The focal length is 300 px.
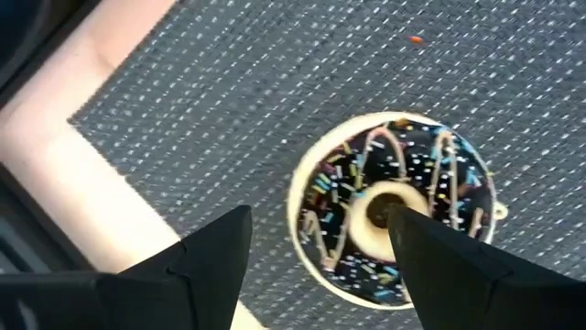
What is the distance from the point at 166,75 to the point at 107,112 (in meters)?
0.04

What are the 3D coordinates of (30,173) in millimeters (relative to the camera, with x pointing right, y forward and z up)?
(-143, 159, -3)

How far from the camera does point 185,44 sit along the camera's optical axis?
0.14 m

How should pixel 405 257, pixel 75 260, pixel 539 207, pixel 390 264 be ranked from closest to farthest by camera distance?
pixel 405 257 < pixel 390 264 < pixel 539 207 < pixel 75 260

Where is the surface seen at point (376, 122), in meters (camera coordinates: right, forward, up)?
(0.031, 0.113, 0.017)

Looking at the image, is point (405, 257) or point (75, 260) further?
point (75, 260)

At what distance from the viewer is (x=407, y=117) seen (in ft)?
0.36

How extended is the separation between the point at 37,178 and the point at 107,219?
0.05m

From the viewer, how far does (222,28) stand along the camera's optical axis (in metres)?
0.14

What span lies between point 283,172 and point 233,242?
6.6 cm

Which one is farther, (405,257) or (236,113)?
(236,113)

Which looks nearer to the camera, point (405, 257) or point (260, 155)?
point (405, 257)

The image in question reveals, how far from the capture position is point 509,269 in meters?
0.06

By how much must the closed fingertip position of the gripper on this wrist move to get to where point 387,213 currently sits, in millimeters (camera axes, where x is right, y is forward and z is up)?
(25, 3, 2)

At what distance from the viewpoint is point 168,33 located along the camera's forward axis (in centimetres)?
14.4

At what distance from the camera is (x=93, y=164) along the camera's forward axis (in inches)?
6.08

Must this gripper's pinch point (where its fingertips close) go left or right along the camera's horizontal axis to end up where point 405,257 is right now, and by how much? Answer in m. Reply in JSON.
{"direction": "right", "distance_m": 0.024}

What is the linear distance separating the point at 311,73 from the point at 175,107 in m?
0.07

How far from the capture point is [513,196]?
0.447 feet

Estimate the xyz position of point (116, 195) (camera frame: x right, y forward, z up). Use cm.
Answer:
(-9.4, 15.4, -1.4)

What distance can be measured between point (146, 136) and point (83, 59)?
0.05 m

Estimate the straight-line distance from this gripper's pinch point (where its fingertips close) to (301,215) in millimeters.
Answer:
11

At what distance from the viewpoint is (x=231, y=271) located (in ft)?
0.27

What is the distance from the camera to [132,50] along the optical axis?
14.7 cm

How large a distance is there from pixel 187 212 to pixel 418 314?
0.377 ft

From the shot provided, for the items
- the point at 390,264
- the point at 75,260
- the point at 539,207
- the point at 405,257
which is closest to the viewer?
the point at 405,257

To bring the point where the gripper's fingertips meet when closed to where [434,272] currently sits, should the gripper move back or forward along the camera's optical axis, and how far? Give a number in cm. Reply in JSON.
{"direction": "back", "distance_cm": 3.3}
